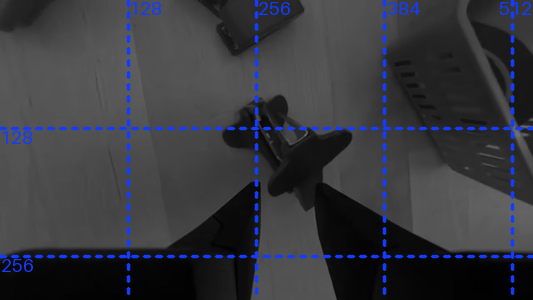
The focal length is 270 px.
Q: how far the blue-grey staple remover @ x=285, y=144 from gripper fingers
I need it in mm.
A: 23 mm
